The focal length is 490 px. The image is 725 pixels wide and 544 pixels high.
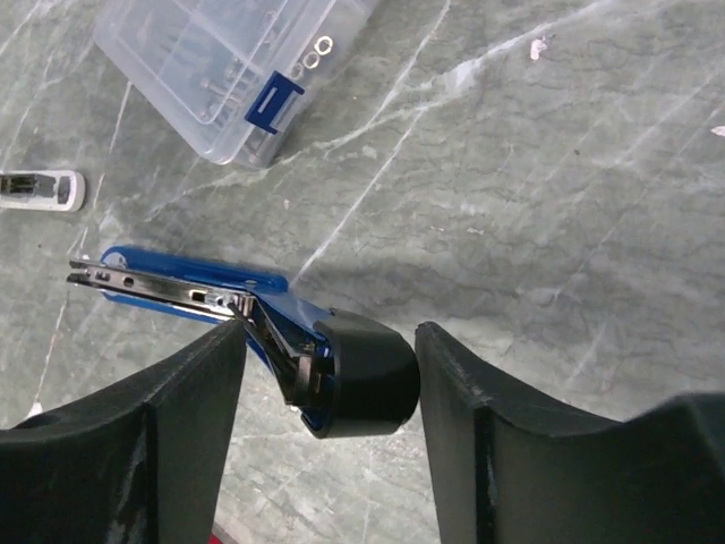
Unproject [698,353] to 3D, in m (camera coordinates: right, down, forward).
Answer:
(0.120, 0.029, 0.178)

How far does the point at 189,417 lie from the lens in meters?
0.095

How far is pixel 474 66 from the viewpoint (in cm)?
22.1

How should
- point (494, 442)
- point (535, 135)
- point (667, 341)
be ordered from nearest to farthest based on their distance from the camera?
point (494, 442) → point (667, 341) → point (535, 135)

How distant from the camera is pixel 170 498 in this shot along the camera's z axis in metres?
0.085

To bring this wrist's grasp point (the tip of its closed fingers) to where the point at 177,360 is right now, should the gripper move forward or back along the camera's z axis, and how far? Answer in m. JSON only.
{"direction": "back", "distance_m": 0.042}

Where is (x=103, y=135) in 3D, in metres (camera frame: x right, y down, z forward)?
(-0.185, -0.097, 0.342)

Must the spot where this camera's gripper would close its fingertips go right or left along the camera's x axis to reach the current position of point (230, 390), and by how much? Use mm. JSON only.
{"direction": "left", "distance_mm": 25}

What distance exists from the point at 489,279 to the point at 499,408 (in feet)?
0.456

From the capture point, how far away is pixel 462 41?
0.736 ft

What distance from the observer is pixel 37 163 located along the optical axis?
38.0 cm

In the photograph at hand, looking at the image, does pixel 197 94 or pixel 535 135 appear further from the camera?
pixel 197 94

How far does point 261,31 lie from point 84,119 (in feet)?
0.672

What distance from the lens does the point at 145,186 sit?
12.55 inches

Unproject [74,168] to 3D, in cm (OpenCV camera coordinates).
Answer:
(-21.5, -7.7, 35.7)

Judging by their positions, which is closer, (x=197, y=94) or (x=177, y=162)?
(x=197, y=94)

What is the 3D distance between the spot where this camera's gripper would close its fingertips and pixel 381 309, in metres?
0.089

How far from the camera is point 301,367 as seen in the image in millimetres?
120

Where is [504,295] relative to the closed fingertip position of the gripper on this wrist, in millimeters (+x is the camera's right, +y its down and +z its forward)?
(70, -8, 61)

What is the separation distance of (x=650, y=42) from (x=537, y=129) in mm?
50

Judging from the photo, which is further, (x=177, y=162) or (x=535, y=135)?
(x=177, y=162)

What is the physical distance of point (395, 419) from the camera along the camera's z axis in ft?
0.394

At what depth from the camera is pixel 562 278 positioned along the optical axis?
200 mm

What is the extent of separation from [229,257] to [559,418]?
23.5 cm

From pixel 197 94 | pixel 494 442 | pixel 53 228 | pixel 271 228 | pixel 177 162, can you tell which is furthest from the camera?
pixel 53 228

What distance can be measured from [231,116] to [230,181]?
2.41 inches

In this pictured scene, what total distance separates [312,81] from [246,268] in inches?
4.18
